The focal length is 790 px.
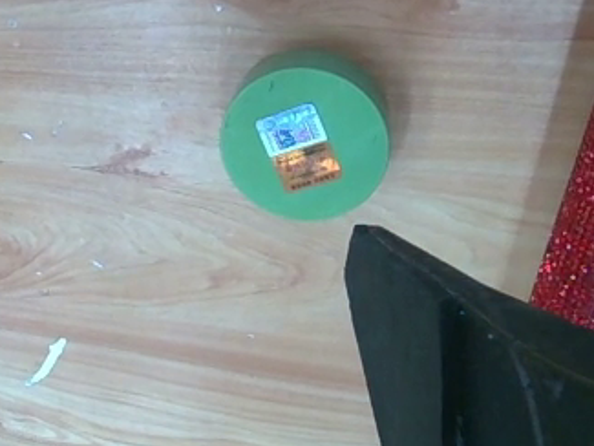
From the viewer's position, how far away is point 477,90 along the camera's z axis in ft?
0.785

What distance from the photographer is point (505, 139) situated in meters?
0.246

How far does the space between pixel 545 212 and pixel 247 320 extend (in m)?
0.105

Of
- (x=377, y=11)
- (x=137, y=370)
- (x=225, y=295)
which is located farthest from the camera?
(x=137, y=370)

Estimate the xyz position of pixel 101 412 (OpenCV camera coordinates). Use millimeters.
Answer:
(-80, 77, 319)

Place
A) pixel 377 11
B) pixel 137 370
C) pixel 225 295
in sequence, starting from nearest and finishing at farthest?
1. pixel 377 11
2. pixel 225 295
3. pixel 137 370

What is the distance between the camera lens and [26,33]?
0.795ft

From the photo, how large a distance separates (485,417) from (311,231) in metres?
0.175

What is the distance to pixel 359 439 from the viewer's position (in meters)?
0.309

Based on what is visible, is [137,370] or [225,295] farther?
[137,370]

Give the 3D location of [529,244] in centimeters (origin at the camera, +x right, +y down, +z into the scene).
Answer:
(7.0, 0.5, 26.2)

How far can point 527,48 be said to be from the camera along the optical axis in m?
0.232

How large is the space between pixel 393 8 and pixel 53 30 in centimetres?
10.6

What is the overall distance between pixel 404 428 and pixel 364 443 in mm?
193

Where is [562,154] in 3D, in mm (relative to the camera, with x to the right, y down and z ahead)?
(76, -21, 246)

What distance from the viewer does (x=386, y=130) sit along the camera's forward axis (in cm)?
23.0

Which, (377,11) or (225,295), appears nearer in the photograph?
(377,11)

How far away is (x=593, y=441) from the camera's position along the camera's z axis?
0.241 feet

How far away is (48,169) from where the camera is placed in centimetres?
26.6

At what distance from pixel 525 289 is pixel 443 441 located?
0.172 meters

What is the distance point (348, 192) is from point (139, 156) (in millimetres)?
72

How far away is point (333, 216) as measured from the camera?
243 millimetres
